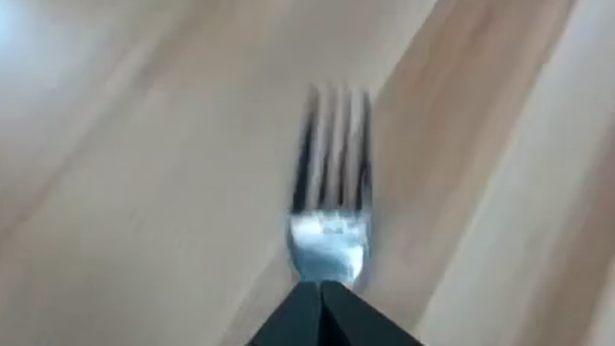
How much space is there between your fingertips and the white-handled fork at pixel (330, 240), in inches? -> 1.2 inches
